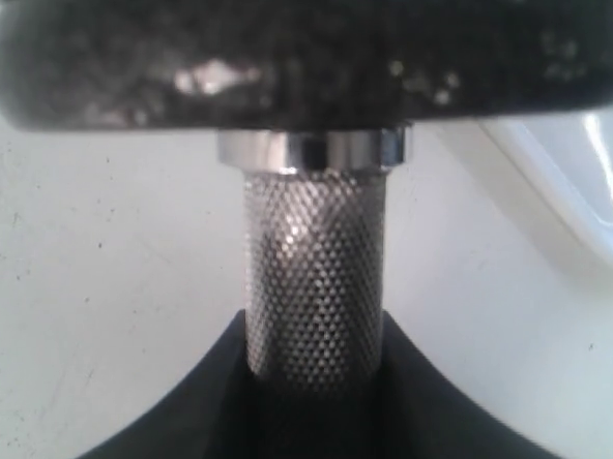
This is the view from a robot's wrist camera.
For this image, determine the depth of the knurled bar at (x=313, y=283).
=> Maybe 82 millimetres.
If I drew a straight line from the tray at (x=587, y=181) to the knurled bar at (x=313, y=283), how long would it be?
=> It comes to 193 millimetres.
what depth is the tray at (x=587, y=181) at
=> Depth: 227 millimetres.
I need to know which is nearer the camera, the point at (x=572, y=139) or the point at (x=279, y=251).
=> That would be the point at (x=279, y=251).
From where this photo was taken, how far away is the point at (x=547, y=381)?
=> The point at (x=547, y=381) sits about 218 millimetres away.
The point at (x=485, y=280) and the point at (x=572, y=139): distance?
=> 77 millimetres
